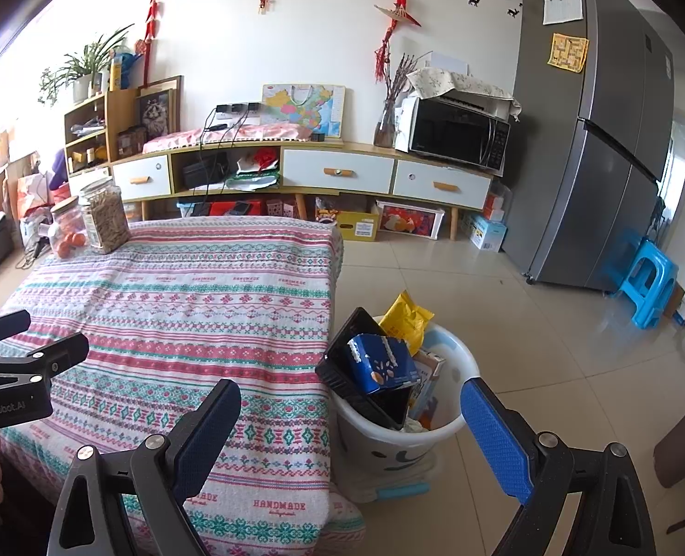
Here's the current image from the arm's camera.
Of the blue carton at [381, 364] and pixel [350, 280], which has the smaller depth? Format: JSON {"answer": "blue carton at [381, 364]"}
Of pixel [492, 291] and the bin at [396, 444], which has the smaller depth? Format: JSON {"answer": "bin at [396, 444]"}
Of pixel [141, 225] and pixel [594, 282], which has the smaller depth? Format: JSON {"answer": "pixel [141, 225]"}
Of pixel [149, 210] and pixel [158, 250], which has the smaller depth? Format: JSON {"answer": "pixel [158, 250]"}
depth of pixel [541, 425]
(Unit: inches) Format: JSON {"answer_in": 21.0}
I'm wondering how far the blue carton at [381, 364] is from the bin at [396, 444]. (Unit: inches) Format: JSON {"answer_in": 3.3}
